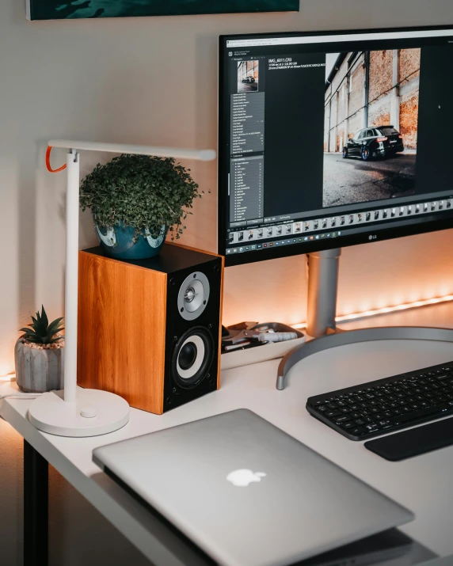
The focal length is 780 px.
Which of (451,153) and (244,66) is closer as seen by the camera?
(244,66)

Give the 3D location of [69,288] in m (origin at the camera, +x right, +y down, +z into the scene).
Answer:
(-0.24, 0.01, 1.18)

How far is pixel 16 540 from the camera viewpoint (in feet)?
4.88

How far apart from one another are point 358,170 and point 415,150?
16 centimetres

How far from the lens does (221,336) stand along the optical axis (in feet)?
4.40

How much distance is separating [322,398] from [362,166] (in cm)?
46

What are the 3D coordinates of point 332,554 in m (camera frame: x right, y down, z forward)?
(0.12, 0.31, 0.89)

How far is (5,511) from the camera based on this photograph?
1.46 m

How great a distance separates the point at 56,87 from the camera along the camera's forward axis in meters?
1.31

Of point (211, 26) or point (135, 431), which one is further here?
point (211, 26)

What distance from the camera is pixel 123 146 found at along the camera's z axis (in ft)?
3.51

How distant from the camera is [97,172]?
1298 mm

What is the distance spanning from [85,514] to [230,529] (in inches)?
30.0

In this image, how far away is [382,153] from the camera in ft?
4.83

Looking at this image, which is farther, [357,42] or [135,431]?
[357,42]

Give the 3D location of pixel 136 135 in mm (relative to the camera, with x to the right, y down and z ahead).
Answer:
(-163, -267, 1413)

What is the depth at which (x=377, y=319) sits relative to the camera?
176 cm

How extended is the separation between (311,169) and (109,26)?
1.41 feet

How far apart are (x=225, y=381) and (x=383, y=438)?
0.33 meters

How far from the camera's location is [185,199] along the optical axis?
127 centimetres

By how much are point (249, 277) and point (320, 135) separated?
37cm
